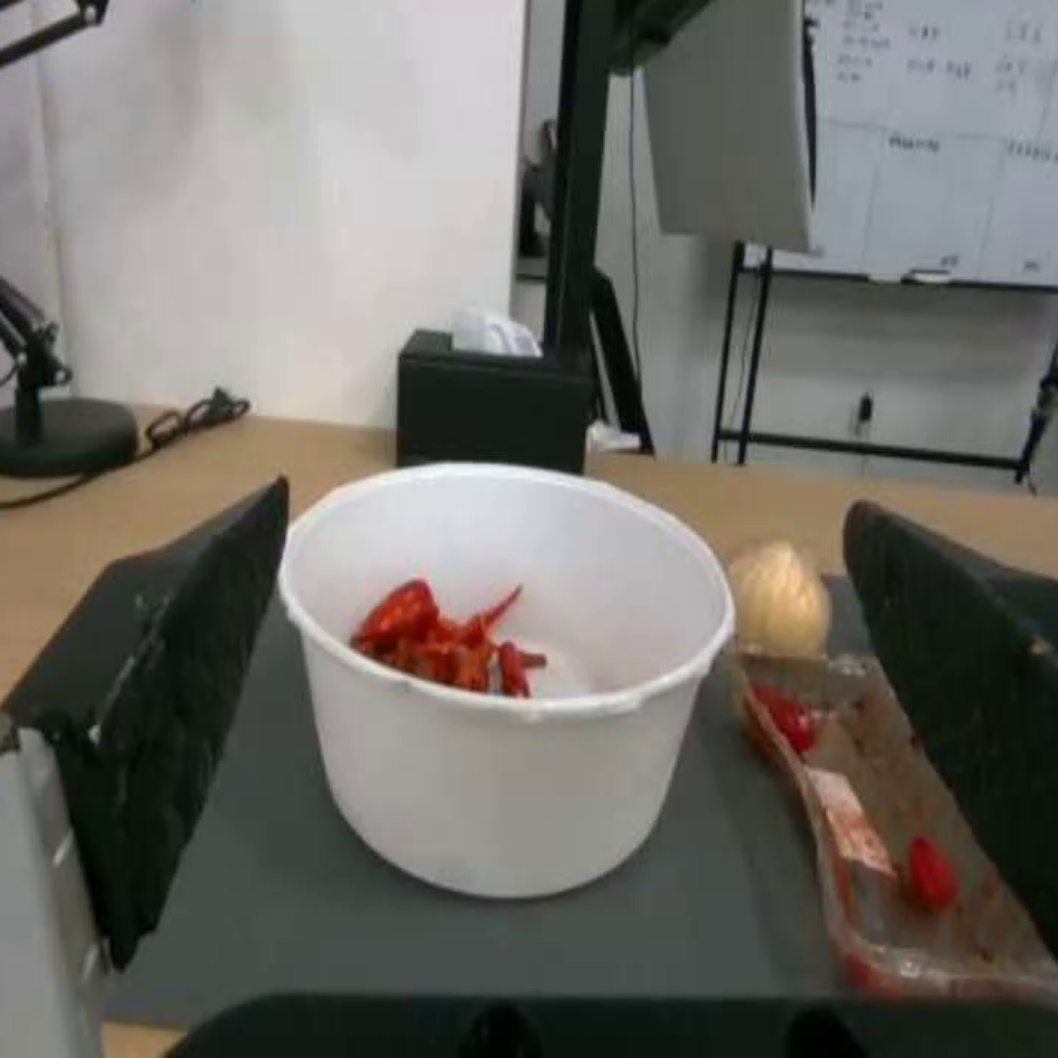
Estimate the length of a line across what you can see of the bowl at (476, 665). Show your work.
Real size ≈ 21.6 cm
Edges: (396, 866), (554, 473)
Size in pixels = √((554 - 396)² + (866 - 473)²) = 424 px
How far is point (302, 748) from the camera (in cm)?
39.0
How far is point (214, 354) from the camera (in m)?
0.85
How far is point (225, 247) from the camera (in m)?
0.82
